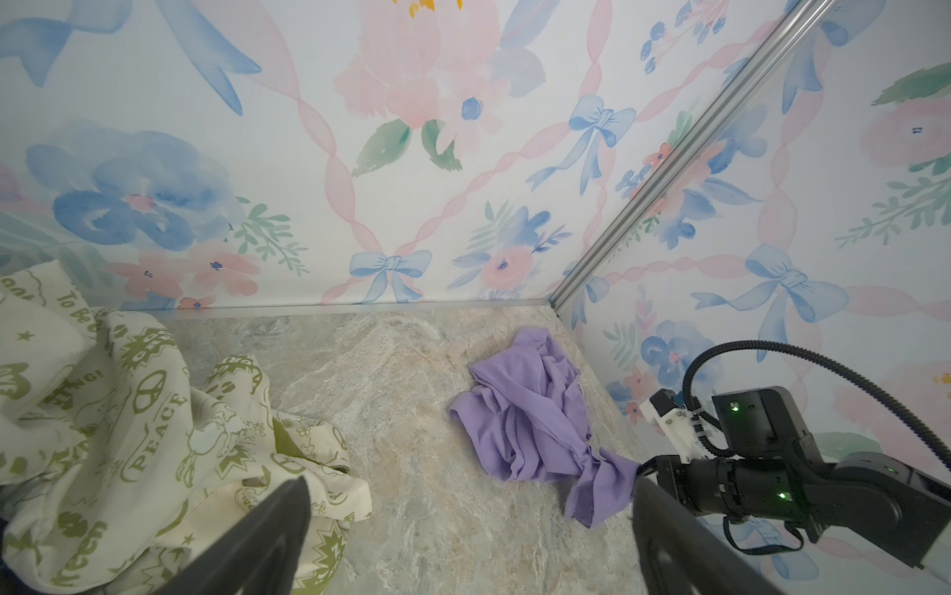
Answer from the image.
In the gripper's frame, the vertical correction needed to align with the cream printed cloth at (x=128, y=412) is 8.6 centimeters down.
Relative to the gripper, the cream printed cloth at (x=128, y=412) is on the left.
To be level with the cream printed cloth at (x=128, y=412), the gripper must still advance 12.5 centimeters.
